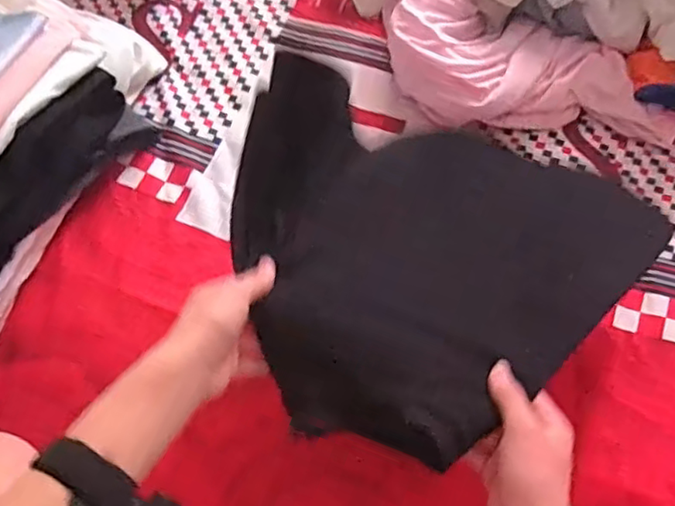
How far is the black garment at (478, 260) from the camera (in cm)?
54.6
